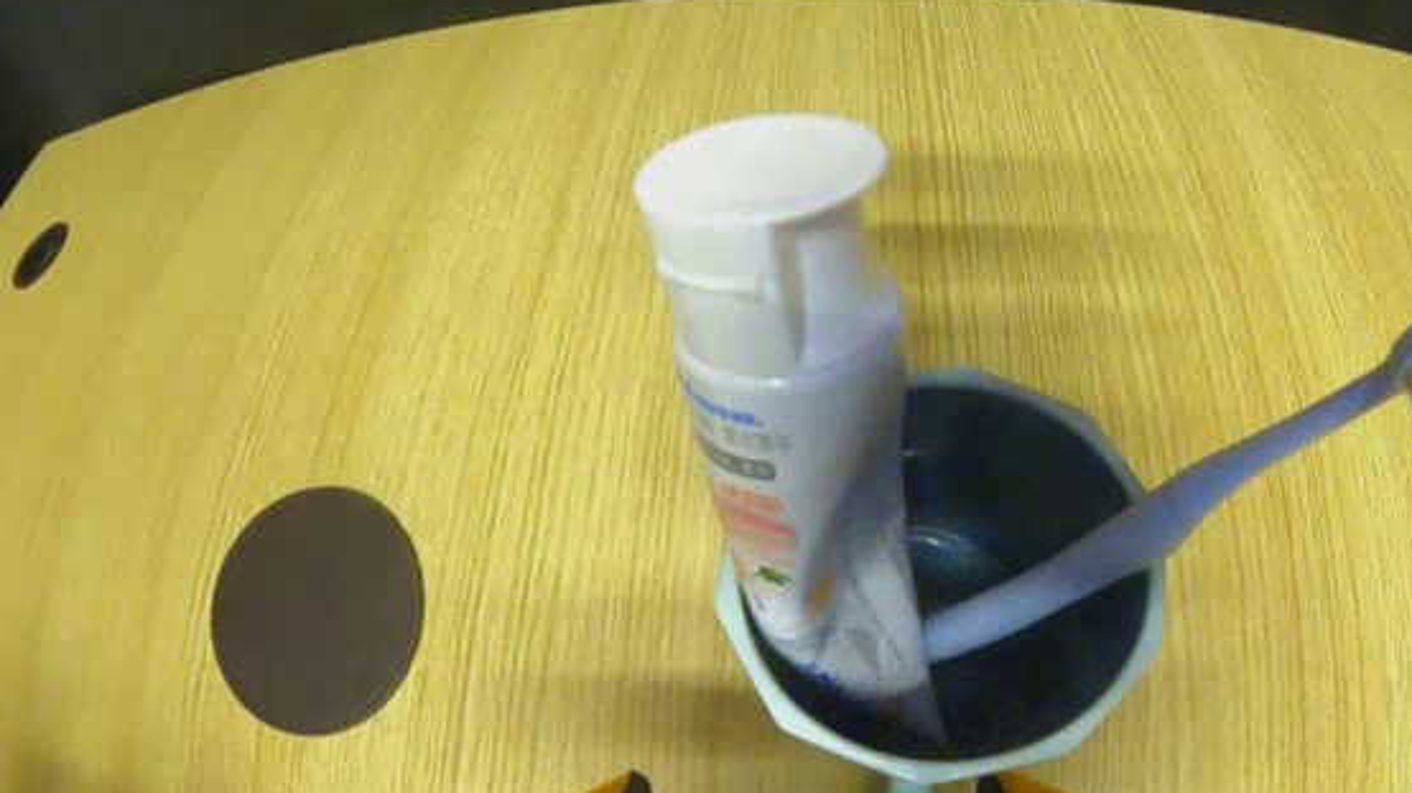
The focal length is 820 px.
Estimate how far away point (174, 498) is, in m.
0.249
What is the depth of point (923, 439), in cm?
16.5
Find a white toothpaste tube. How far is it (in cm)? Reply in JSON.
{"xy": [788, 309], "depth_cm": 8.7}
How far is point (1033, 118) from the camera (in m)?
0.297
